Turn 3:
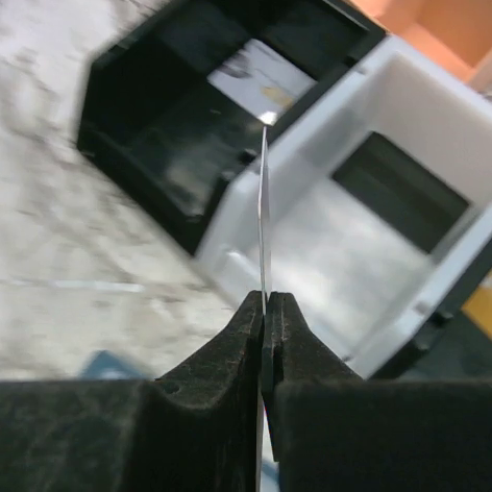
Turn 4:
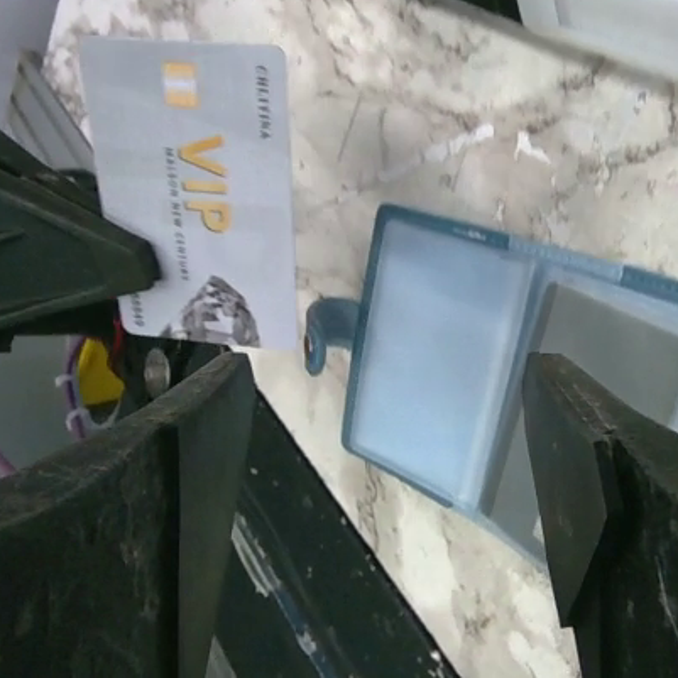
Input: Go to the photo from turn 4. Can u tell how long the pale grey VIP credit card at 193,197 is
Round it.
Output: Around 3 in long.
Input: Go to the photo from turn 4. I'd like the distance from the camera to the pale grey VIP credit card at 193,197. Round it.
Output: 8 in or so.
